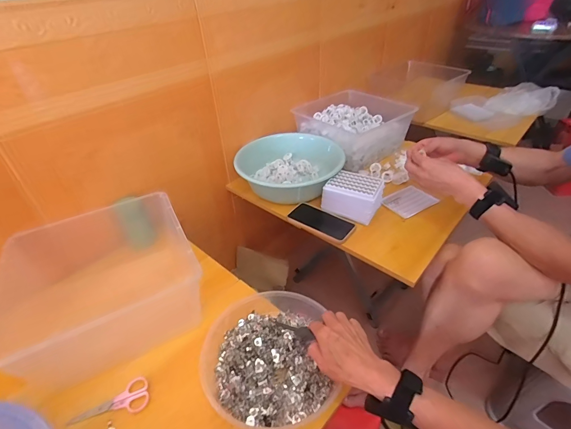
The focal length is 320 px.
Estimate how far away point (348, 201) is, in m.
0.769
